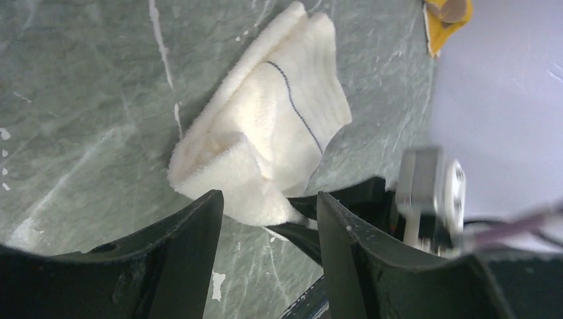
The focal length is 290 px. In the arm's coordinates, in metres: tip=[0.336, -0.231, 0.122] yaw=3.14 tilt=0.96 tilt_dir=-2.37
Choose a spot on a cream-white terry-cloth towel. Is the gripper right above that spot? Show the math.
Cream-white terry-cloth towel: pixel (239, 147)
Where the gripper would land: (179, 158)
Error right in the picture ≈ 0.032 m
Error up in the picture ≈ 0.008 m
Picture right, in the arm's axes = (cos(yaw), sin(yaw)) = (cos(3.14), sin(3.14)) = (-1.000, 0.002)
Picture up, in the arm's axes = (-sin(yaw), cos(yaw)) = (-0.002, -1.000)
Move = error right · picture right + error up · picture up = 0.032 · (-1.000, 0.002) + 0.008 · (-0.002, -1.000) = (-0.032, -0.008) m
Goal = tip + move = (0.336, -0.231) + (-0.032, -0.008) = (0.304, -0.239) m
Length of the move = √((-0.032)² + (-0.008)²) = 0.033 m
Lined up (within 0.02 m)? 0.033 ≥ 0.02, so no
